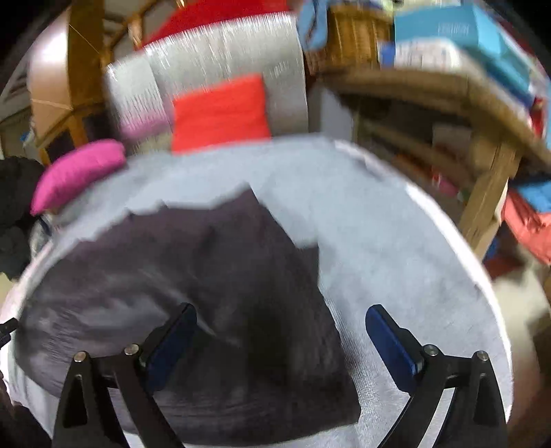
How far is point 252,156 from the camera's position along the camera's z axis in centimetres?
51.3

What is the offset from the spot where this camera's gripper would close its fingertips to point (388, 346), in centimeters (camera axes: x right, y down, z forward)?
(4.9, 1.1, -5.1)

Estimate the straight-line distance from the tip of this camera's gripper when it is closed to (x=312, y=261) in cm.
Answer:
10.7

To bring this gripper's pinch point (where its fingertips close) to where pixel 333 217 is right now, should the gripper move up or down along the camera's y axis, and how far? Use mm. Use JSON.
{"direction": "up", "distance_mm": 69}

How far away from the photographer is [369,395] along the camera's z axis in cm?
12.0

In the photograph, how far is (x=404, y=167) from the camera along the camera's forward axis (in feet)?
2.125

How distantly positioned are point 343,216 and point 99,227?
51.6 centimetres

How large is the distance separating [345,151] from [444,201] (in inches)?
13.26

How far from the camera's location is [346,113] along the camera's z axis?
802 mm

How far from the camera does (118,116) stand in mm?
675

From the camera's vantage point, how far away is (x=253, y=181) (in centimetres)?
40.1

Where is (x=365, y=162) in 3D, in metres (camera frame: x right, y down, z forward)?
(0.202, -0.180, 0.439)

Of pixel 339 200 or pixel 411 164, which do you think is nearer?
pixel 339 200

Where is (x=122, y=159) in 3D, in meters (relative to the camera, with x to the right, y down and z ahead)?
(-0.472, -0.247, 0.487)

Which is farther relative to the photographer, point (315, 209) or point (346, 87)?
point (346, 87)

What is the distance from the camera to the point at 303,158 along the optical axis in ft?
1.557

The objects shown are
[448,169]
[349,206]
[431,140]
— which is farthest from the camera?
[431,140]

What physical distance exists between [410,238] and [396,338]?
0.217m

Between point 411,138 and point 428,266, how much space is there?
566mm

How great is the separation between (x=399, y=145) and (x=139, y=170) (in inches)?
35.74

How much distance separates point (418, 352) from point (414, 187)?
0.383m

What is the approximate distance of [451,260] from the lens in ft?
0.685

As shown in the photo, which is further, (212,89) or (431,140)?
(212,89)

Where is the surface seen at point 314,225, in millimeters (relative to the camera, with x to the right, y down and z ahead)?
(51, -21, 290)

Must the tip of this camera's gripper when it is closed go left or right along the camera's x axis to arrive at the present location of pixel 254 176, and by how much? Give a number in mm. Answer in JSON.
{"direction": "left", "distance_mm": 47}

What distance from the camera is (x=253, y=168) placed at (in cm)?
45.2

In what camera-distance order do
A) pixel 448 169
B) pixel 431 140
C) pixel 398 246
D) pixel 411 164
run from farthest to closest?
pixel 411 164 → pixel 431 140 → pixel 448 169 → pixel 398 246
